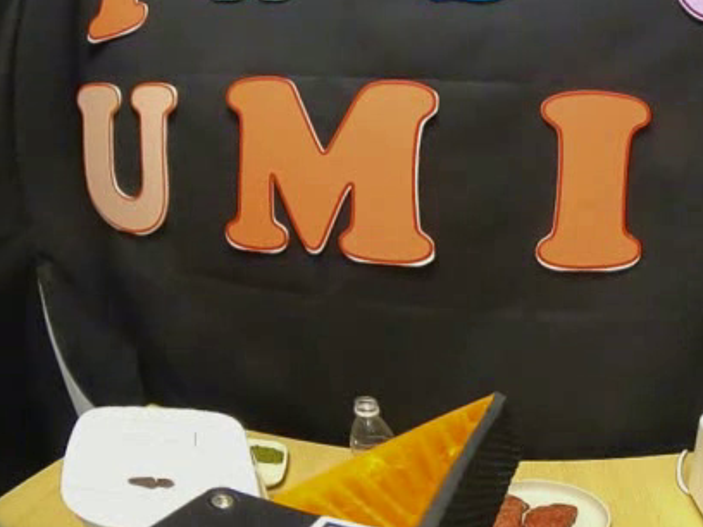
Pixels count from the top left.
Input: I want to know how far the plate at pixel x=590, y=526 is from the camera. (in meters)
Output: Somewhere near 0.625 meters.
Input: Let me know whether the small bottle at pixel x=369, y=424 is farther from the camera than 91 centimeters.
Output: no
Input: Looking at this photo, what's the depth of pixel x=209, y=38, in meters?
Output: Close to 0.909 meters.
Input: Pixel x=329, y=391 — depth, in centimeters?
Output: I'd estimate 98.7 centimeters.
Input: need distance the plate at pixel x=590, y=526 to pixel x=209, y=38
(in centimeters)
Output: 103.5 centimeters or so.
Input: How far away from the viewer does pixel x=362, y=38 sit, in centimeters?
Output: Around 81.7 centimeters.
